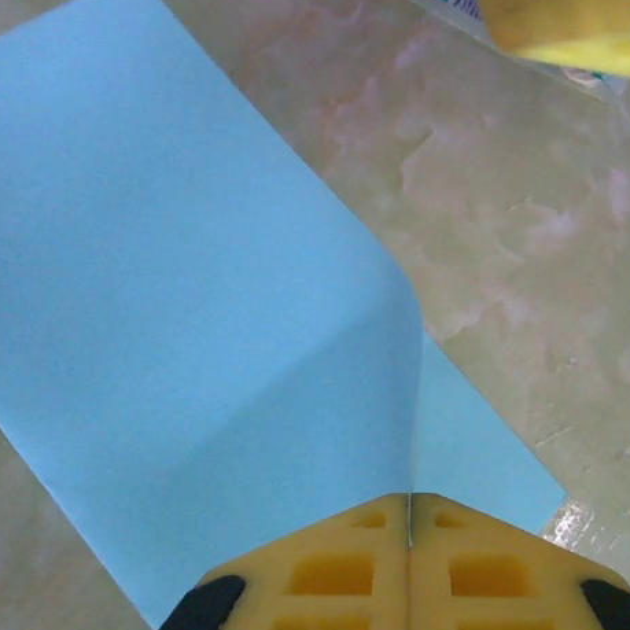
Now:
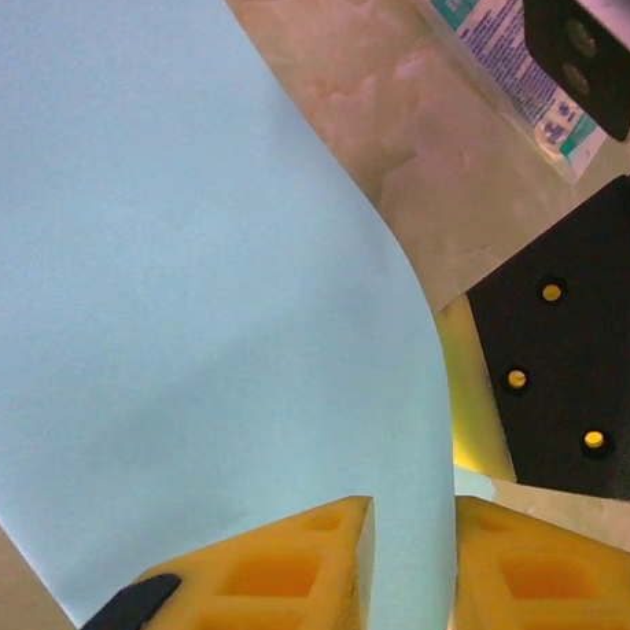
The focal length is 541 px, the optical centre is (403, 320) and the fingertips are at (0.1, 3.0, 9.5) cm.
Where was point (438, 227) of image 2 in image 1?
[468, 194]
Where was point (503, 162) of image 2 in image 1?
[529, 109]
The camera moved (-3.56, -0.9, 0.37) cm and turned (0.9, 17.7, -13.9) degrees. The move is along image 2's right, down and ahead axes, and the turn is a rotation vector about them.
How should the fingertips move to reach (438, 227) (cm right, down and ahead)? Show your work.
Same point in image 1: (468, 194)
Lens distortion: small
Without the rotation = (468, 194) rotated by (-0.9, -17.7, 13.9) degrees = (329, 202)
Parallax in x = 329 - 438 = -109 px
Pixels from centre = 329 - 403 = -74 px
Depth = (focal length · move right - pixels from centre · move ahead) / parallax = (541 · (-3.56) - (-74) · 0.37) / (-109) = (-1925.96 - (-27.38)) / (-109) = -1898.58 / (-109) = 17.4 cm
Right of the camera = (x - centre x) · depth / focal length = (438 - 403) · 17.4 / 541 = 1.1 cm
Down from the camera = (y - centre y) · depth / focal length = (227 - 320) · 17.4 / 541 = -3.0 cm
From the fingertips = (right, down, depth) - fingertips = (1.1, -3.0, 17.4) - (0.1, 3.0, 9.5) = (1.0, -6.0, 7.9) cm
Between the fingers? no
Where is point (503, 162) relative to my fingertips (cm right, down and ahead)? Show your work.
Same point in image 1: (529, 109)
Lens distortion: small
Without the rotation = (529, 109) rotated by (-0.9, -17.7, 13.9) degrees = (405, 141)
Parallax in x = 405 - 503 = -98 px
Pixels from centre = 405 - 403 = 2 px
Depth = (focal length · move right - pixels from centre · move ahead) / parallax = (541 · (-3.56) - 2 · 0.37) / (-98) = (-1925.96 - 0.74) / (-98) = -1926.7 / (-98) = 19.7 cm
Right of the camera = (x - centre x) · depth / focal length = (503 - 403) · 19.7 / 541 = 3.6 cm
Down from the camera = (y - centre y) · depth / focal length = (162 - 320) · 19.7 / 541 = -5.8 cm
From the fingertips = (right, down, depth) - fingertips = (3.6, -5.8, 19.7) - (0.1, 3.0, 9.5) = (3.5, -8.8, 10.2) cm
Between the fingers? no
